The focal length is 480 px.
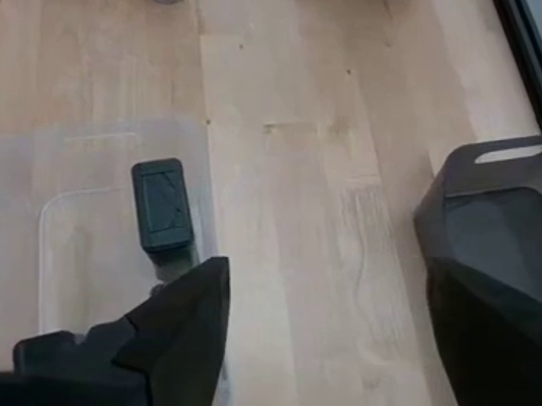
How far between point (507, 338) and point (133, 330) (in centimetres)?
5.7

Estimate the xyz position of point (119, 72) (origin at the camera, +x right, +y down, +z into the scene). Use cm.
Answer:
(-13.3, -11.5, 41.5)

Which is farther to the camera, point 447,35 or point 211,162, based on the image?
point 447,35

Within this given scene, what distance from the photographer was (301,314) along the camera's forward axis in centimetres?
35.3

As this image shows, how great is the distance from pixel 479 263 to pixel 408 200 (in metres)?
0.07

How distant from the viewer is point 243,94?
1.363 ft

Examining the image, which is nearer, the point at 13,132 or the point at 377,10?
the point at 13,132

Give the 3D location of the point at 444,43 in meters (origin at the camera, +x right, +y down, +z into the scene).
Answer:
(0.169, -0.156, 0.451)

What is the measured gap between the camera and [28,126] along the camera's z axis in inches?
15.37

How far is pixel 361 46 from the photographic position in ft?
1.45

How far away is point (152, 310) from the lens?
78 millimetres

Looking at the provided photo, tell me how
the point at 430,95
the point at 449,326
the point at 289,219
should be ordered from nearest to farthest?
the point at 449,326
the point at 289,219
the point at 430,95

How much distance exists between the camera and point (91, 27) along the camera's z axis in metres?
0.43

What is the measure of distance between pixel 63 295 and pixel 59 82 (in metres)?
0.18

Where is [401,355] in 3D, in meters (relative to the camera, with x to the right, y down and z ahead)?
(0.096, 0.112, 0.347)

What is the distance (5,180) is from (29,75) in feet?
0.32

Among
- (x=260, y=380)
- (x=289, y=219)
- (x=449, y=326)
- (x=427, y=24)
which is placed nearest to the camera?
(x=449, y=326)

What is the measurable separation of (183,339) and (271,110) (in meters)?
0.35

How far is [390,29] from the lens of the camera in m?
0.45

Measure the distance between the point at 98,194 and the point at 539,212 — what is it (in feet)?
1.20

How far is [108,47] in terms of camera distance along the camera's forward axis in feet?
1.39

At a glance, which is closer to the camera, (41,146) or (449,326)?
(449,326)

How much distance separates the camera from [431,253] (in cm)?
35.6
